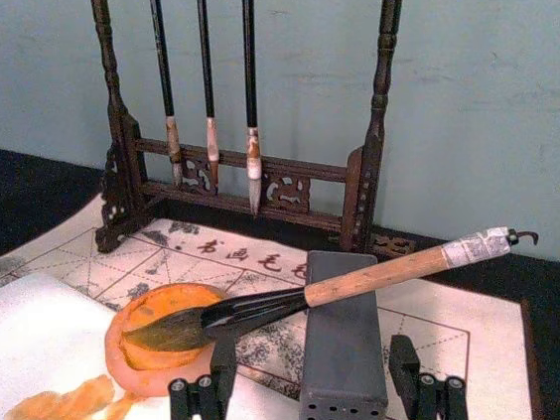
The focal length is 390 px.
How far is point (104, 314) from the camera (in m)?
0.317
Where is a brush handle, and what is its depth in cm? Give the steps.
Position in the image: (480, 246)
Opposite edges: (304, 296), (509, 238)
Apparent size = sqrt((509 - 304)^2 + (296 - 238)^2) = 213 px
Actual size: about 11.2 cm
Depth = focal length * actual size / apparent size = 390 * 11.2 / 213 = 20.5 cm
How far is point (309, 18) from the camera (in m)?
0.391
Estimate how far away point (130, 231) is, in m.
0.427
